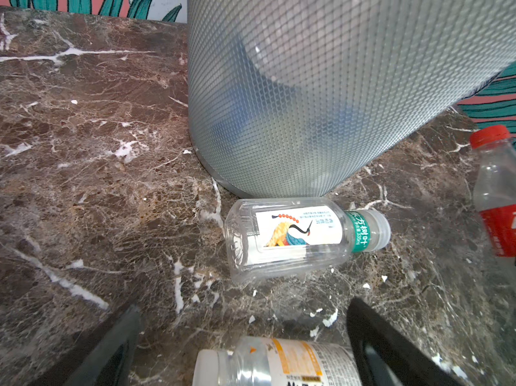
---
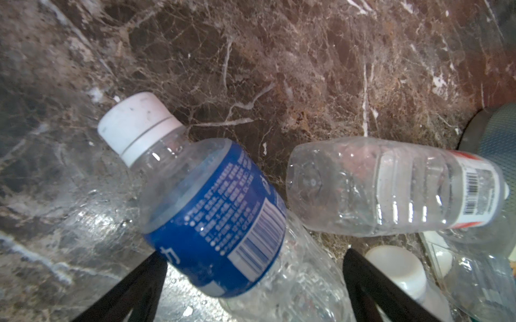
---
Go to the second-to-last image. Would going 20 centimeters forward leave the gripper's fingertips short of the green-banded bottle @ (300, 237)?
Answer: No
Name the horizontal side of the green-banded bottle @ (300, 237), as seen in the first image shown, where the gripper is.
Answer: Left
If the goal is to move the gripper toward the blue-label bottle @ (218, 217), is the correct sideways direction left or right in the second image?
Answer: Left
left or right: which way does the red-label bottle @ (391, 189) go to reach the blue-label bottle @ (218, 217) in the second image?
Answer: Left
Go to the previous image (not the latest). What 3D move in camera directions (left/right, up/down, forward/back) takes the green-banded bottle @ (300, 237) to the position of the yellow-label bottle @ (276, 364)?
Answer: Left by 2.5 centimeters, down by 6.6 centimeters, back by 3.7 centimeters
